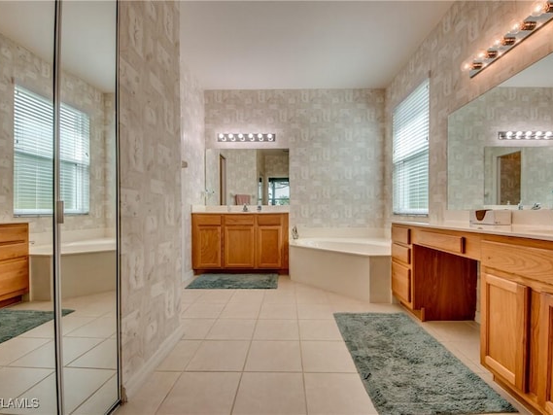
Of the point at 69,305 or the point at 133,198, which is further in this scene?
the point at 133,198

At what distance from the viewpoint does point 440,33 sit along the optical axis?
8.88 feet

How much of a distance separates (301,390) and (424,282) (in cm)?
141

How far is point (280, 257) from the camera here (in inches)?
153

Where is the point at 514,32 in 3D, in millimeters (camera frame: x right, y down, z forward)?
(1567, -1151, 1812)

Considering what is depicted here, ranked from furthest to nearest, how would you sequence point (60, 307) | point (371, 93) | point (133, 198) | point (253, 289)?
point (371, 93), point (253, 289), point (133, 198), point (60, 307)

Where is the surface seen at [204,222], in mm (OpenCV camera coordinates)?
(-998, 203, 3941)

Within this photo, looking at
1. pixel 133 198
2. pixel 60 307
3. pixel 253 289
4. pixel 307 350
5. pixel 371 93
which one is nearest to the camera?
pixel 60 307

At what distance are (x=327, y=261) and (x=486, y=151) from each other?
5.97 feet

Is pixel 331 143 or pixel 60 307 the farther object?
pixel 331 143

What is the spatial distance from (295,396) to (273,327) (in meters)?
0.82

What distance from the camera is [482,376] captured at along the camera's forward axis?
1.51m

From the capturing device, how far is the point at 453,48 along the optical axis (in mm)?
2525

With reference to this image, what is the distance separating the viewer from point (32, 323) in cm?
93

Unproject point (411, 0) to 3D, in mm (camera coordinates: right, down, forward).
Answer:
(1175, -1797, 2412)

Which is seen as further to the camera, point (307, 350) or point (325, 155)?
point (325, 155)

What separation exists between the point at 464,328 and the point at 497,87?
5.93 feet

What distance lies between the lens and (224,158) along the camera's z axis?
4.40 meters

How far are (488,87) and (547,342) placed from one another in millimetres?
1832

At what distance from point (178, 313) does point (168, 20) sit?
6.44 ft

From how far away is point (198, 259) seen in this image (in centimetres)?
394

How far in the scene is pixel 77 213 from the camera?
1.10 metres

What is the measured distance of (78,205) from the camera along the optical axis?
3.60 ft
